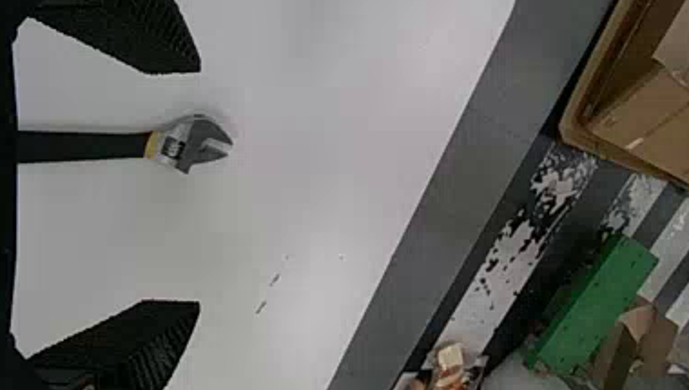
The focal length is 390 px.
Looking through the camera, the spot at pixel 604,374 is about 2.45 m away.
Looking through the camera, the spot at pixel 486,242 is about 1.77 m away.
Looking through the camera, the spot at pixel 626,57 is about 1.58 m away.
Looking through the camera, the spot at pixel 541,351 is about 2.04 m away.
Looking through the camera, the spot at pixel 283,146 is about 0.37 m away.
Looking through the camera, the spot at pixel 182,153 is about 0.32 m away.
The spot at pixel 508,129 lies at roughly 1.53 m from the camera.
